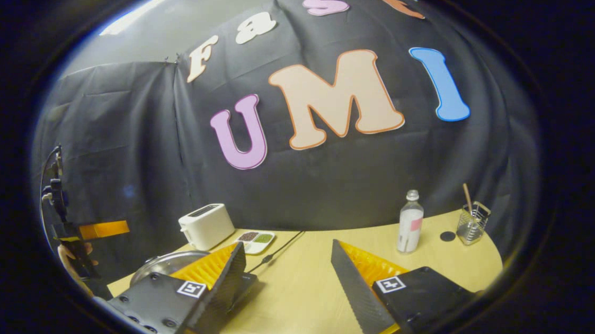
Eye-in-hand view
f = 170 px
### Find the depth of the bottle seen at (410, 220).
325 mm.

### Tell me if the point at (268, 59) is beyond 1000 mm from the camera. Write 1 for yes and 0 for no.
0

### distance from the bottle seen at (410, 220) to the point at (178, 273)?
440 mm.

